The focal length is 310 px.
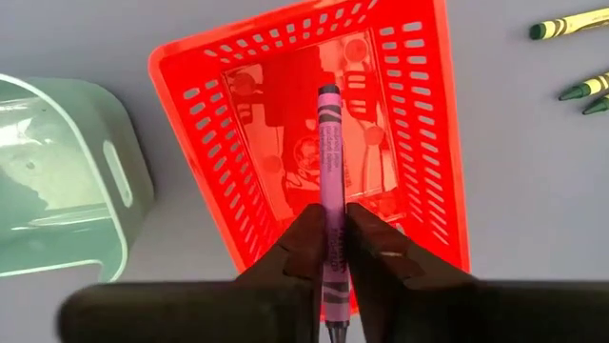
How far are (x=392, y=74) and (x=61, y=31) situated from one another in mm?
173

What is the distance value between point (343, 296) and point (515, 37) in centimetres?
17.2

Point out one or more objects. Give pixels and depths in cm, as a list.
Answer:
- purple crayon [329, 143]: 9.8 cm

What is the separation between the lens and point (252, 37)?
0.122 metres

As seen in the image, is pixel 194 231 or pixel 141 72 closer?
pixel 141 72

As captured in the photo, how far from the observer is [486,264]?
0.738 ft

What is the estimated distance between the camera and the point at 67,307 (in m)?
0.036

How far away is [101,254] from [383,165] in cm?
17.1

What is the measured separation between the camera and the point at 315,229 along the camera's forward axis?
0.273 ft

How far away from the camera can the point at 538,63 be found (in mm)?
176

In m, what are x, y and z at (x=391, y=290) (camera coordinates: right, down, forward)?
(0.019, 0.026, 0.067)

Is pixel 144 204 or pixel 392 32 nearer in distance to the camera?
pixel 392 32

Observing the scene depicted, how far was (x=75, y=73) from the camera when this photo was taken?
167mm

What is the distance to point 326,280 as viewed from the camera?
9.4 centimetres

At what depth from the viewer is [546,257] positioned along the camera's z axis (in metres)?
0.225

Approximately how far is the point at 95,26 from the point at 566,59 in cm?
25.9

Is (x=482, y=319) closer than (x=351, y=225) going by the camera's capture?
Yes

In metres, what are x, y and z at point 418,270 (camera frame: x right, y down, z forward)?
(0.024, 0.020, 0.063)
